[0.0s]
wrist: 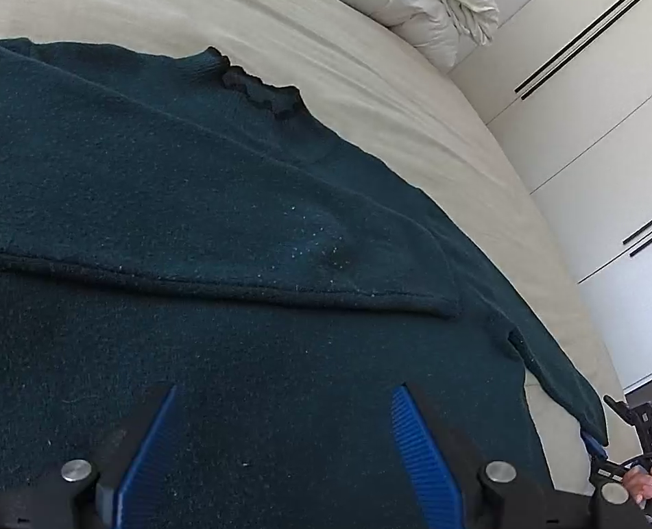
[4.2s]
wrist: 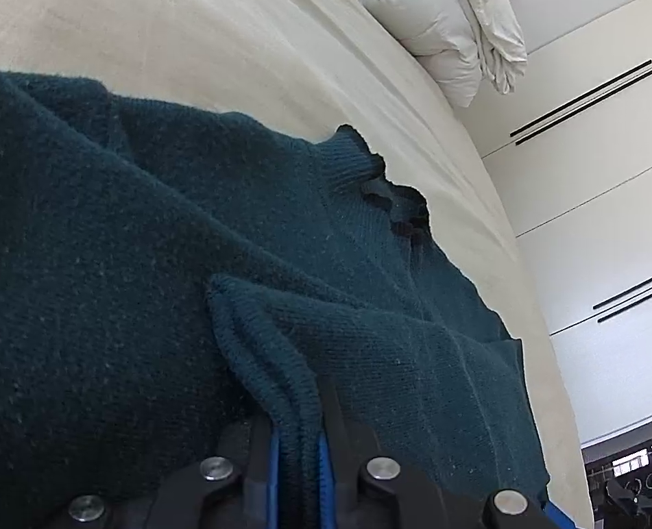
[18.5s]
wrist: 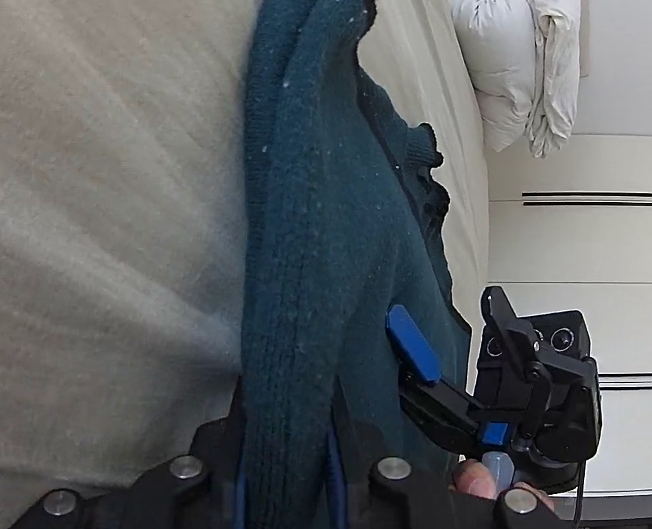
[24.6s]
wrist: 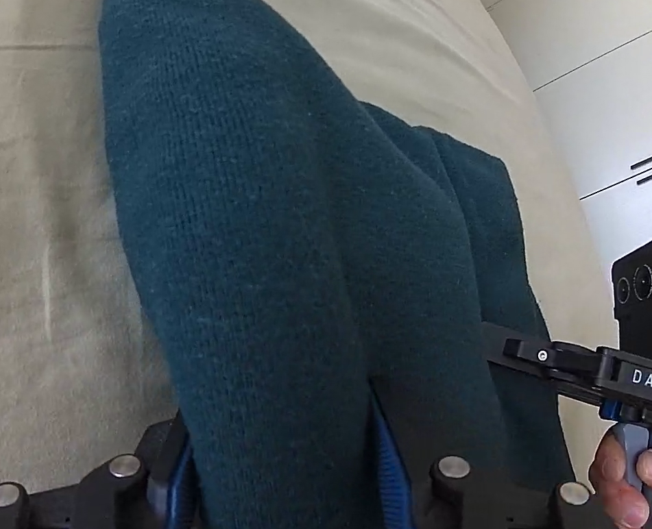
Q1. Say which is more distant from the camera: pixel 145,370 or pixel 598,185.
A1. Pixel 598,185

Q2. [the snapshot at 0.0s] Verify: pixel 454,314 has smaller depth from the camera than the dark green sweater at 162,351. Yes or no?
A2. No

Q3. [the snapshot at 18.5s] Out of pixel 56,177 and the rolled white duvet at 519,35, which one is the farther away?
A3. The rolled white duvet at 519,35

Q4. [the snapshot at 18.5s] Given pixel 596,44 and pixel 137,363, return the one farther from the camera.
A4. Pixel 596,44

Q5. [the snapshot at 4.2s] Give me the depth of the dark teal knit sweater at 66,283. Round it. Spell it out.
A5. Seven centimetres

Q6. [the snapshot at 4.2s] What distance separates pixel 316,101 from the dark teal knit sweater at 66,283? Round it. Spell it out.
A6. Twenty-three centimetres

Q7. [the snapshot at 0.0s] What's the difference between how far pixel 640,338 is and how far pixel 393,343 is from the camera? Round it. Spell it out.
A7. One hundred three centimetres

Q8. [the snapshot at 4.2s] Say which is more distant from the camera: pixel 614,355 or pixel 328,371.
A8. Pixel 614,355

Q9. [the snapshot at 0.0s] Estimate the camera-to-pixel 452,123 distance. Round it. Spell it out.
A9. Eighty-eight centimetres

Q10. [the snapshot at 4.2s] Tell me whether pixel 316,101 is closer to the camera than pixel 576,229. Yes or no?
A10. Yes

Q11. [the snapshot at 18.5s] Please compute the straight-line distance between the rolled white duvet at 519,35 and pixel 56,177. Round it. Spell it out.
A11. One hundred twenty-seven centimetres

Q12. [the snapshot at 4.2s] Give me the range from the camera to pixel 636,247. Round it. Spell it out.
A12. One hundred forty-six centimetres

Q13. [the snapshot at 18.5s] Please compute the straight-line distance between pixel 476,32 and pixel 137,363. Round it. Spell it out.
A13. One hundred twenty-four centimetres

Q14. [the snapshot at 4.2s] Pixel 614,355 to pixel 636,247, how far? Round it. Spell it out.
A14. Forty-seven centimetres

